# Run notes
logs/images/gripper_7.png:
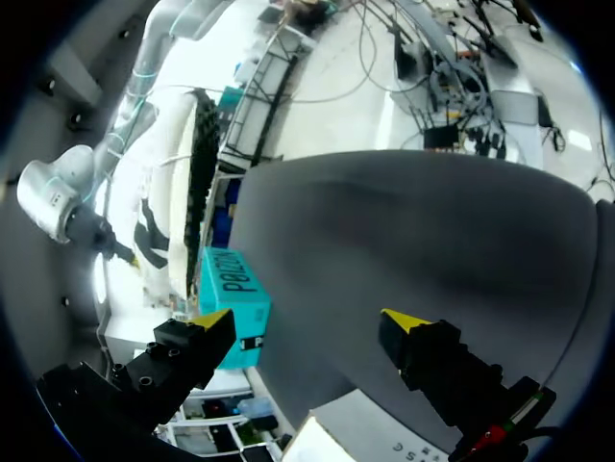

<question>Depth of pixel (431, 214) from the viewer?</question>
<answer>The depth is 23.1 centimetres.</answer>
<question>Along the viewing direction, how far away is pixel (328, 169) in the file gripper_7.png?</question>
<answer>About 42.8 centimetres.</answer>
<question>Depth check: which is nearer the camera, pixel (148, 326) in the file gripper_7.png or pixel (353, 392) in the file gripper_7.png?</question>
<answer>Going with pixel (353, 392) in the file gripper_7.png.</answer>
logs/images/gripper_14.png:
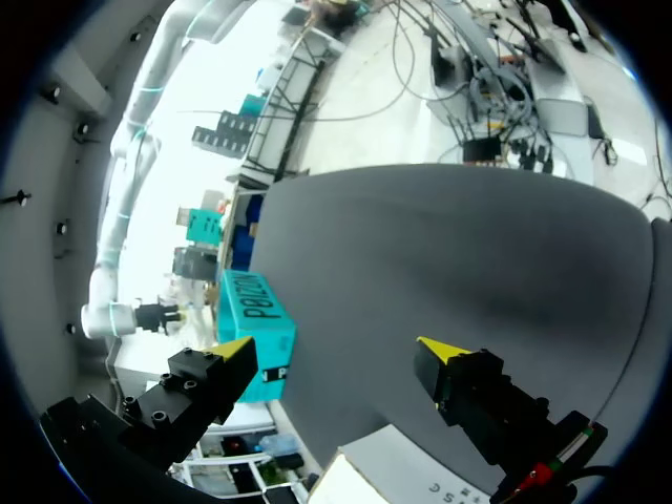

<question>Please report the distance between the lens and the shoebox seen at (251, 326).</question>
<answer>I'd say 48.6 centimetres.</answer>
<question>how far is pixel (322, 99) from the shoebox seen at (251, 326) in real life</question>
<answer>The distance is about 316.1 centimetres.</answer>
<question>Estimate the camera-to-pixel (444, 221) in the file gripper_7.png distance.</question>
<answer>Its depth is about 21.6 centimetres.</answer>
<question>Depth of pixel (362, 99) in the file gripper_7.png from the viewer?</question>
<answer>It's 142.2 centimetres away.</answer>
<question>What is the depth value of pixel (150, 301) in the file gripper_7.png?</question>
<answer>The camera is 264.1 centimetres from pixel (150, 301) in the file gripper_7.png.</answer>
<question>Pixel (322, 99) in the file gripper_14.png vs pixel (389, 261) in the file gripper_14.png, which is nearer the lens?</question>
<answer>Looks like pixel (389, 261) in the file gripper_14.png.</answer>
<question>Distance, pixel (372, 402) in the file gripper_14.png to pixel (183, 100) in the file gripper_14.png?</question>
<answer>It's about 358.4 centimetres.</answer>
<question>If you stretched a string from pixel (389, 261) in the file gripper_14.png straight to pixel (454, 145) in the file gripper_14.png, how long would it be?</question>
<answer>~105.5 centimetres</answer>
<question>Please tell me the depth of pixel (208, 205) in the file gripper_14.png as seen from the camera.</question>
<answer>Somewhere near 264.4 centimetres.</answer>
